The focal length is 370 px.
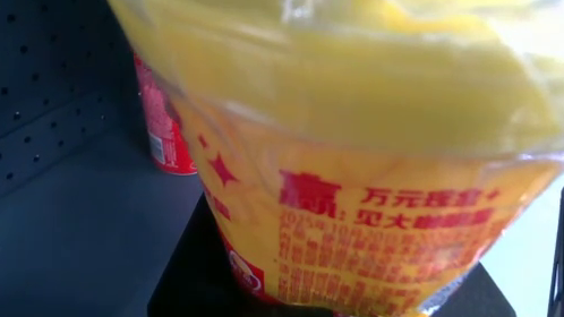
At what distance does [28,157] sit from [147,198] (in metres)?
0.103

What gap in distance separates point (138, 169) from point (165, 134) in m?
0.067

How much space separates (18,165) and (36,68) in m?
0.085

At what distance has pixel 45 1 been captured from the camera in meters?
0.267

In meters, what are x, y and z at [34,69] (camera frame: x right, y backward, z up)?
(-0.190, -0.284, 0.068)

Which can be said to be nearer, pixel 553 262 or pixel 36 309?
pixel 36 309

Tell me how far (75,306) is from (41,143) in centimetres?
14.3

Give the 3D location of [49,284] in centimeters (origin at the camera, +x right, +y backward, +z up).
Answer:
(-16.9, -27.2, -9.2)

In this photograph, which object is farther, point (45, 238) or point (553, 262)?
point (553, 262)

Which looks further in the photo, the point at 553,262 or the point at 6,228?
the point at 553,262

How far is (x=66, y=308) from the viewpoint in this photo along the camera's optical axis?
0.863 feet

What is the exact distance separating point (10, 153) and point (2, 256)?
0.263 feet

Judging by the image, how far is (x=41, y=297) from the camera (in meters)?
0.265

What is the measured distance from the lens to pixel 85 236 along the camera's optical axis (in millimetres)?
304

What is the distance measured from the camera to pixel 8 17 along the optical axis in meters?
0.254

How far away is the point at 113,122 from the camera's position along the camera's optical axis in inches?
15.24

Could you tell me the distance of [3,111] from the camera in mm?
278

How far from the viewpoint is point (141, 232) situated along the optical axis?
31.5 centimetres

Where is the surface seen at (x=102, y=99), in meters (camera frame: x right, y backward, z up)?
(-0.173, -0.359, 0.058)

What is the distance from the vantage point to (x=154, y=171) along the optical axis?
0.366m

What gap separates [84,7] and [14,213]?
6.99 inches
